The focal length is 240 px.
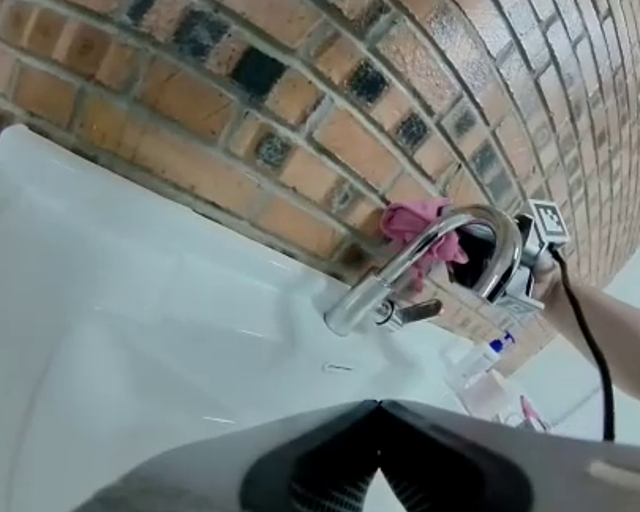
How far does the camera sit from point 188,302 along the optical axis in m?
0.245

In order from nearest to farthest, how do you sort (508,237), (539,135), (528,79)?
(508,237) < (528,79) < (539,135)

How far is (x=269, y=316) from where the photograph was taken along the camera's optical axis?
29.6cm

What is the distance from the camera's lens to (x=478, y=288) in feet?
0.527

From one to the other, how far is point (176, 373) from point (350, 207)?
0.904 ft

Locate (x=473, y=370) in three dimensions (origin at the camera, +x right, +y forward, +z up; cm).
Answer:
(32.8, 41.4, -25.1)

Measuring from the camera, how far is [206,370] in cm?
22.8

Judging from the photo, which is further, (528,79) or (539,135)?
(539,135)

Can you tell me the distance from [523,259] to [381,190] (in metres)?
0.206

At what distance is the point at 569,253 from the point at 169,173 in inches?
35.51

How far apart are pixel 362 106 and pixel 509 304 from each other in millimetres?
306

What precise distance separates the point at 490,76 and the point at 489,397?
560 millimetres

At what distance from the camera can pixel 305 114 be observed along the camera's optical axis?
9.60 inches

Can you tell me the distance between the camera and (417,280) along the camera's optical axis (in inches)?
16.23

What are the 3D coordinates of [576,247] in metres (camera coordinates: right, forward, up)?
(0.723, 0.448, 0.044)

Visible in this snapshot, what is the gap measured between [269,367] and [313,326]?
8.4 centimetres

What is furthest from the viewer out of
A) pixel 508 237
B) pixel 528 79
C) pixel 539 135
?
pixel 539 135

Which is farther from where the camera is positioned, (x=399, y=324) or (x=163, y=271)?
(x=399, y=324)

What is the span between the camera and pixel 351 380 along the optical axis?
31.3 cm

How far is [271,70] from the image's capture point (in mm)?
214

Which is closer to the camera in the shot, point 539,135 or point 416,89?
point 416,89

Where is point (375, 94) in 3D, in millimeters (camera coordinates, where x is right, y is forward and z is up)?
(55, 238, 184)

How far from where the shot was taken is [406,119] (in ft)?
0.844
